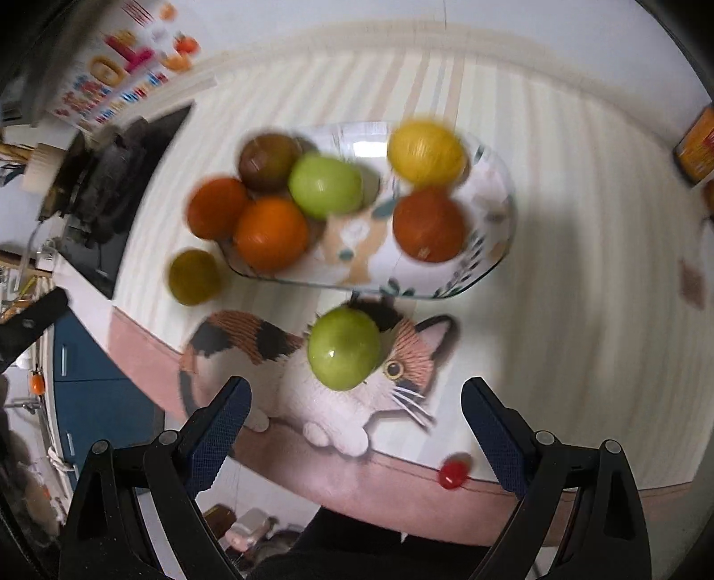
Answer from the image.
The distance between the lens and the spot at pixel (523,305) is 19.8 cm.
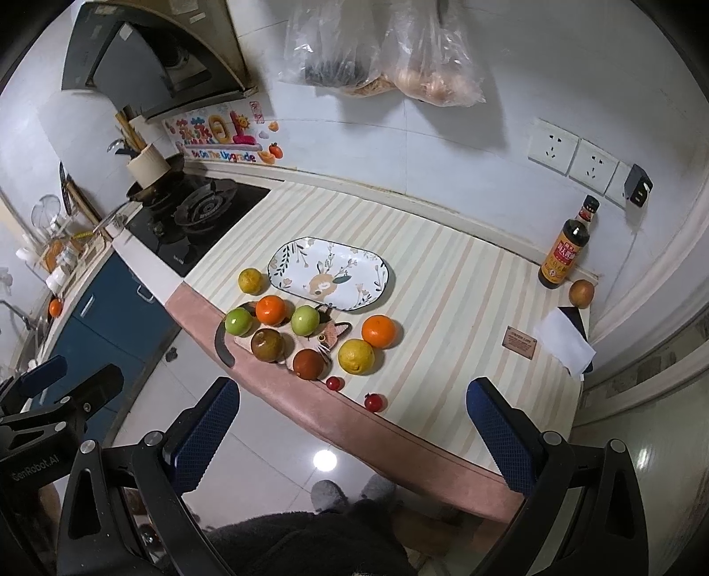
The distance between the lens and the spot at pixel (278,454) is 111.2 cm.
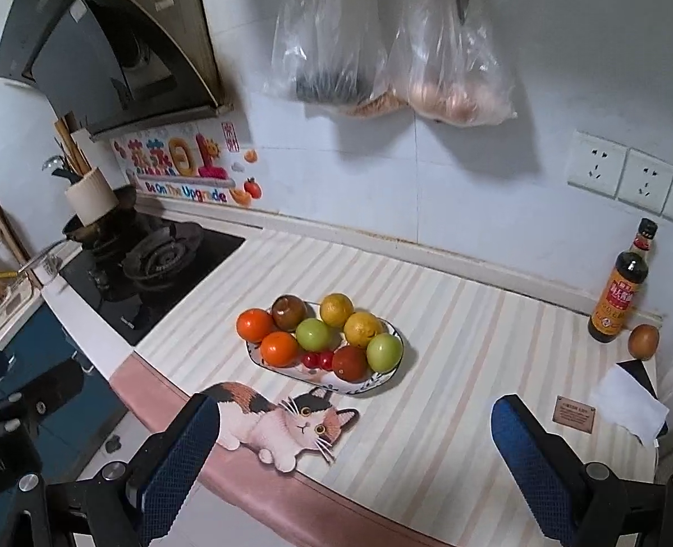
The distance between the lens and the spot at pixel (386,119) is 56.9 cm.
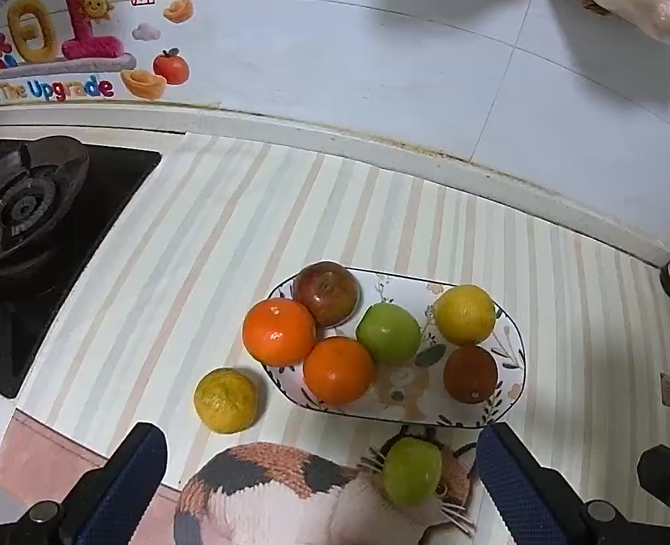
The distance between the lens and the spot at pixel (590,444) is 36.9 cm.
